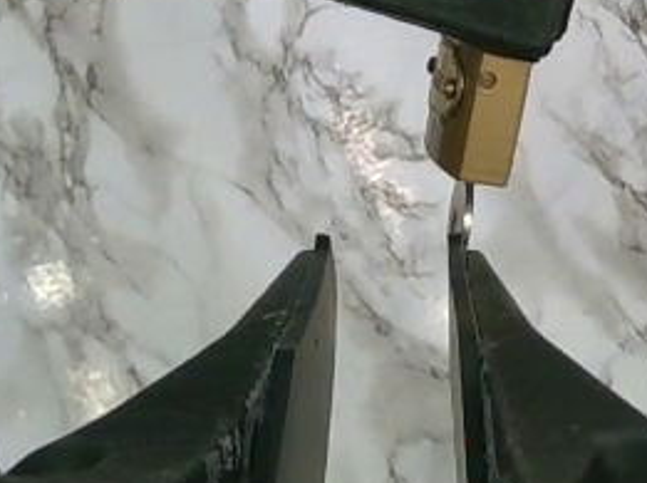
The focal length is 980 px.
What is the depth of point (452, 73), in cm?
13.9
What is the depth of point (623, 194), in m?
0.44
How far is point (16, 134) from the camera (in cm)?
46.3
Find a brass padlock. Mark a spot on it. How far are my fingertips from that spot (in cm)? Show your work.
Where the fingertips would meet: pixel (390, 275), depth: about 14.9 cm
Brass padlock: pixel (477, 85), depth: about 13.4 cm
Forward = object depth - fingertip depth = 13.4 - 14.9 = -1.5 cm
Right of the fingertips: about 1.2 cm
Down from the fingertips: about -2.8 cm
Straight-line distance = sqrt(forward^2 + right^2 + down^2) = sqrt((-1.5)^2 + 1.2^2 + (-2.8)^2) = 3.4 cm
